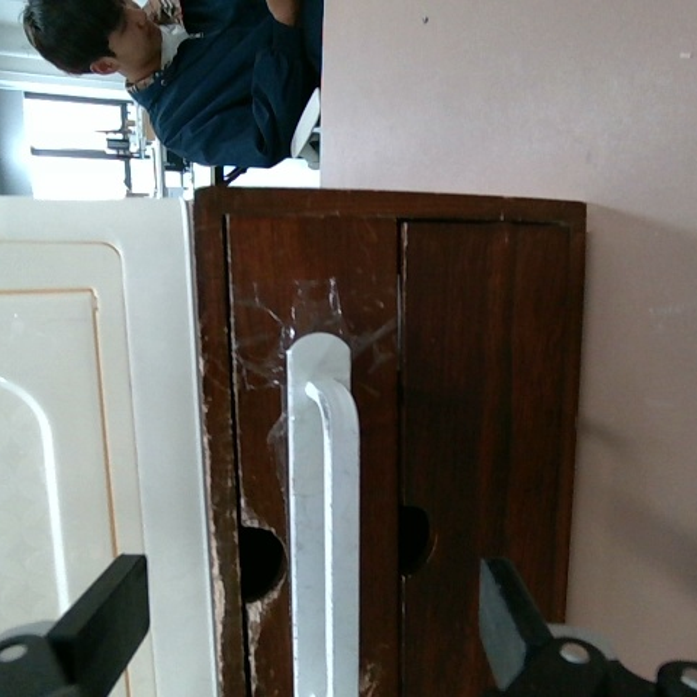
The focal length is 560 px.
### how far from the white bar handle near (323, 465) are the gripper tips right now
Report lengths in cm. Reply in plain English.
The white bar handle lies roughly 9.6 cm from the fingertips.

